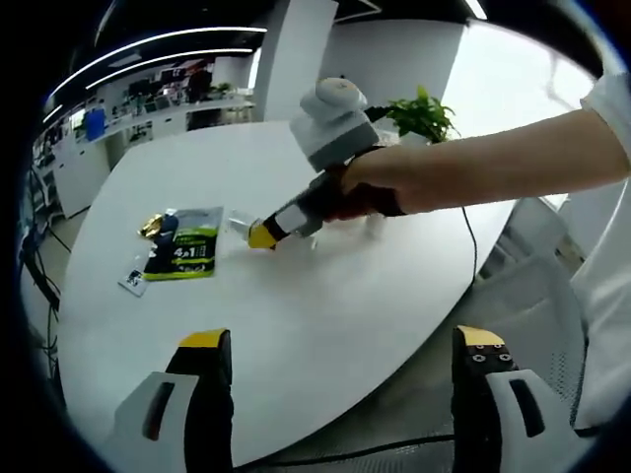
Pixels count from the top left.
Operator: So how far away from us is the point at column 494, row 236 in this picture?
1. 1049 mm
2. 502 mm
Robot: 2.
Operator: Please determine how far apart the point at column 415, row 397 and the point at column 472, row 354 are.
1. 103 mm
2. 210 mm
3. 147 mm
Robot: 3.
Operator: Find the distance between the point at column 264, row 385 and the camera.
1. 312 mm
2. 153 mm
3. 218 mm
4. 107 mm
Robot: 2.
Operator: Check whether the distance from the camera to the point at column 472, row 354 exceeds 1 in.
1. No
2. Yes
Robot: 2.
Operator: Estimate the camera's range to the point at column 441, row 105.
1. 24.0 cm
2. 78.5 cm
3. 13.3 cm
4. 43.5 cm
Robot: 2.
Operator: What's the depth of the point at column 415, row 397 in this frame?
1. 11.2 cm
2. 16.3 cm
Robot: 2.
